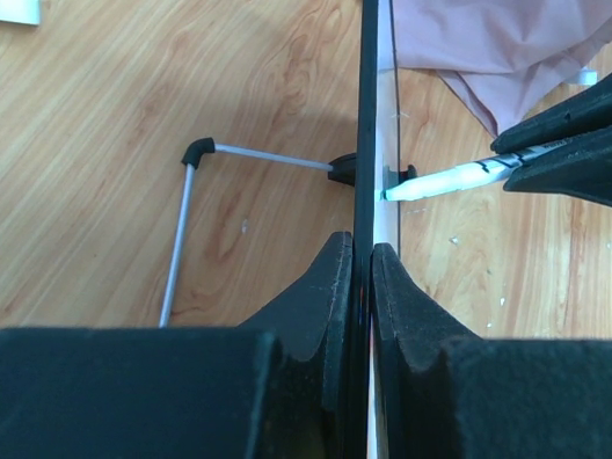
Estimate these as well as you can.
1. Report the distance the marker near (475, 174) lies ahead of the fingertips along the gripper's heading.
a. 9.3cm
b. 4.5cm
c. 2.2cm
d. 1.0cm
b.
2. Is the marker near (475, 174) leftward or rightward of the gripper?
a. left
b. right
b.
